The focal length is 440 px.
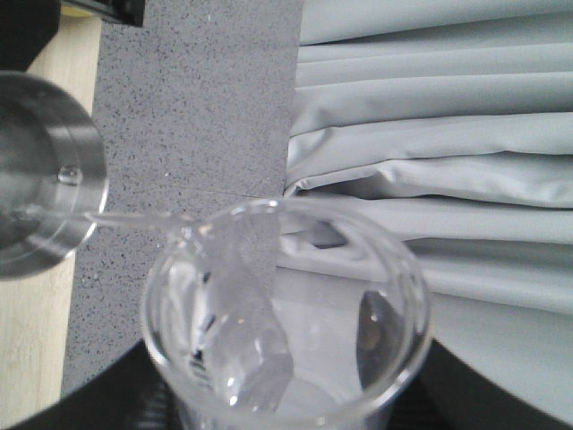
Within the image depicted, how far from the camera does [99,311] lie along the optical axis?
313mm

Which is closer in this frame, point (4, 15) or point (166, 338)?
point (166, 338)

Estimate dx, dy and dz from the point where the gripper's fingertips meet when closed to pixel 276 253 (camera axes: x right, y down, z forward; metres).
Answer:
(-0.005, -0.017, 0.020)

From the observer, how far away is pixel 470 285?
0.465m

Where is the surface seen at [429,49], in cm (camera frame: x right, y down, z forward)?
(16.6, -18.5, 52.4)

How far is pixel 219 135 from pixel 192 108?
4.9 cm

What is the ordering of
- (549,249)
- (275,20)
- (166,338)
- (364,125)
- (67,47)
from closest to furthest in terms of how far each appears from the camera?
(166,338), (67,47), (549,249), (275,20), (364,125)

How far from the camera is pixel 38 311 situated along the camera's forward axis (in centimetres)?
24.8

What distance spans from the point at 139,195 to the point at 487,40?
41.5 cm

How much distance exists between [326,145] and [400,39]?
15.7 centimetres

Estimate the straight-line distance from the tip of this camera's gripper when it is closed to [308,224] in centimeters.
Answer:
5.3

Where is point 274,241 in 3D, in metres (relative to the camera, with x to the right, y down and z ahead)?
(-0.005, 0.012, 0.145)

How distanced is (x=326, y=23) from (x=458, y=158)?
0.242 meters

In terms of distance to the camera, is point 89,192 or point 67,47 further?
point 67,47

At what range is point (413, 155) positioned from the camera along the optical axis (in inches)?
19.20

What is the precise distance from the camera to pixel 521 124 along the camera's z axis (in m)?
0.448

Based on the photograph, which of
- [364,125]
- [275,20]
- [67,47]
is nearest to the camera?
[67,47]

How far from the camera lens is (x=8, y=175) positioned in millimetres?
115

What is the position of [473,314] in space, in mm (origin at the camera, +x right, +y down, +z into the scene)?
(214, 127, 515)

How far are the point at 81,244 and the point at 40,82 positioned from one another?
0.136 feet

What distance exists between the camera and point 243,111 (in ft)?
1.515

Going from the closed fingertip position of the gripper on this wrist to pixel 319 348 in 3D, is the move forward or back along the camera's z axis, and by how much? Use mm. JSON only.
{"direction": "back", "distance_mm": 21}

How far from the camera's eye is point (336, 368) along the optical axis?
90mm

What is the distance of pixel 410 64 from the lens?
505 mm

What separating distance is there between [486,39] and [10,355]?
1.730 ft

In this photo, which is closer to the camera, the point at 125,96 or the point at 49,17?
the point at 49,17

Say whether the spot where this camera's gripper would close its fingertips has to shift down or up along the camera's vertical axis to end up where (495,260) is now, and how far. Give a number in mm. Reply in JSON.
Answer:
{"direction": "down", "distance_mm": 27}
